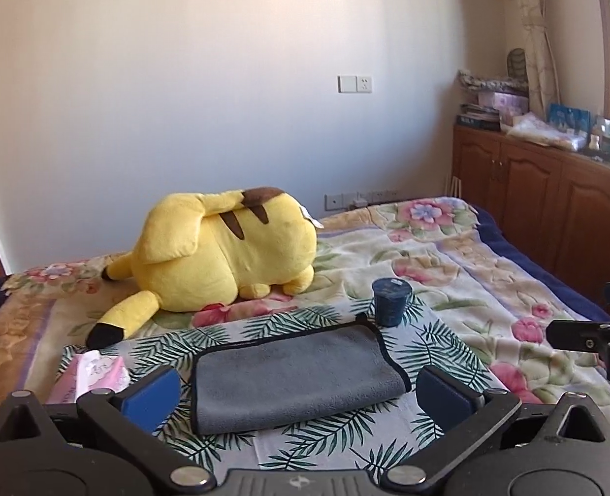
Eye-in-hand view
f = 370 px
The camera depth at the point at x=265, y=368 is 0.51 m.
A string stretched from the point at x=443, y=127 to the point at x=390, y=118 would measure 0.33 m.
Along the camera's viewing axis, the point at x=390, y=118 is 1.74 m out.
The camera sees the point at x=490, y=105 at a depth of 1.57 m.
A string stretched from the point at x=265, y=368 to the point at x=385, y=155 would measure 1.52 m.
